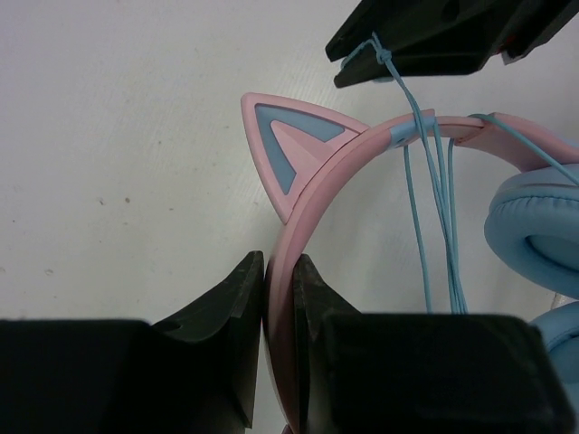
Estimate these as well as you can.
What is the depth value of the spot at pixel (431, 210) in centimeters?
39.4 centimeters
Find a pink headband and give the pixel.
(312, 212)
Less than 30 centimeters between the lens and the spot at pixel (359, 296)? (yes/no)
No
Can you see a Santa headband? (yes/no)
No
